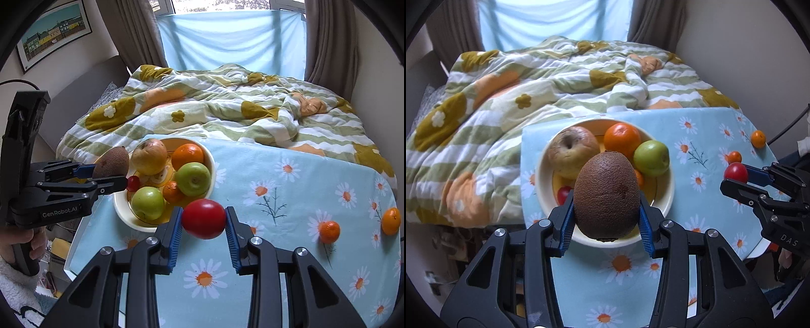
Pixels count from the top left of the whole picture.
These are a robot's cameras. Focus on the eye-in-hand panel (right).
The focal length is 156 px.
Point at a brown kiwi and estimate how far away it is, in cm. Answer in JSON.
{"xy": [606, 195], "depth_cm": 9.2}
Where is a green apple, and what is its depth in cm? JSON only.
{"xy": [651, 158], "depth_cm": 20.0}
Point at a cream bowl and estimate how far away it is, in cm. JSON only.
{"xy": [669, 187], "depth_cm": 21.1}
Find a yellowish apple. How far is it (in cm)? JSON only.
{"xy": [570, 149], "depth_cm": 19.0}
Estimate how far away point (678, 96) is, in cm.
64.2
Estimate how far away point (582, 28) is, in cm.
101.4
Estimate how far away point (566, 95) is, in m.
0.595
